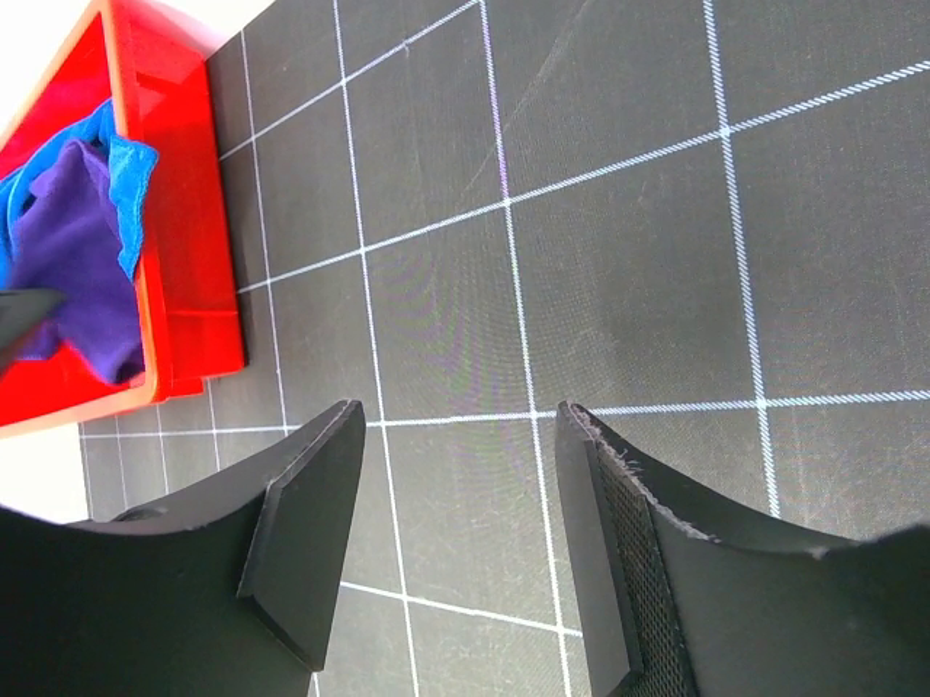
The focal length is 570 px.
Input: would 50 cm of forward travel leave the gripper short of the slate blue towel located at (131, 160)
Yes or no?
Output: No
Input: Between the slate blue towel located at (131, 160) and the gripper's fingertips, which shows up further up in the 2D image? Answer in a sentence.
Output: In the 2D image, the slate blue towel located at (131, 160) appears further up.
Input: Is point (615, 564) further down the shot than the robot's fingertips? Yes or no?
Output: Yes.
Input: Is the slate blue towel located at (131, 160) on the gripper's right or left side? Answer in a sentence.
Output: Relative to my fingers, the slate blue towel located at (131, 160) is on my left.
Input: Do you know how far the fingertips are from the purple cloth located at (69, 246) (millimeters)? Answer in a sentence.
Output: The Euclidean distance from the gripper fingertips to the purple cloth located at (69, 246) is 401 mm.
